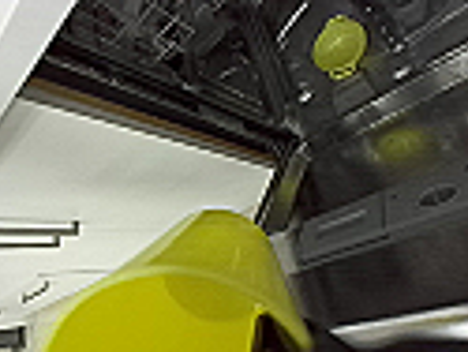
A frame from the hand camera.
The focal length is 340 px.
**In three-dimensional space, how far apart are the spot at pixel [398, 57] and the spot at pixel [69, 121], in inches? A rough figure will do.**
Best guess: 27 in.

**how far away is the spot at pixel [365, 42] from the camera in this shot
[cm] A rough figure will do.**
80 cm.

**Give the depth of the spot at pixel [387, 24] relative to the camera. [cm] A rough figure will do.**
Approximately 77 cm.

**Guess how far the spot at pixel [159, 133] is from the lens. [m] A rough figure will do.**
Roughly 0.57 m from the viewpoint.

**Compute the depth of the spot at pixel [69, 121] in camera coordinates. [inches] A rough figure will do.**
Somewhere near 19 in.

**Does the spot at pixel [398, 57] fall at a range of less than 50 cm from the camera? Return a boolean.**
False

